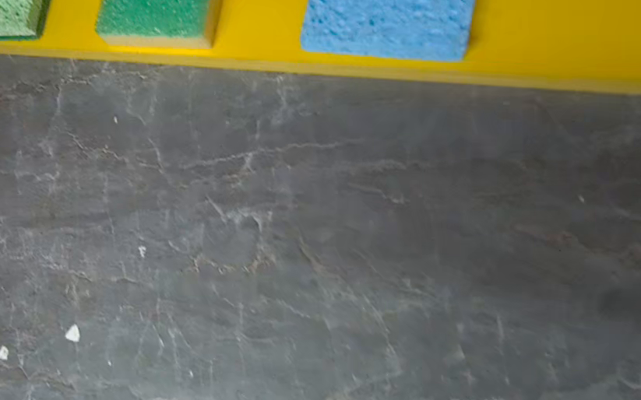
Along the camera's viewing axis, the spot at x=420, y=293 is 26.5 cm out.
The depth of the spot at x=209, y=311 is 27.1 cm.
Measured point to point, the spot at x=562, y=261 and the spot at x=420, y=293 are 5.7 cm apart.
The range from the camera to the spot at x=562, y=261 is 26.4 cm.
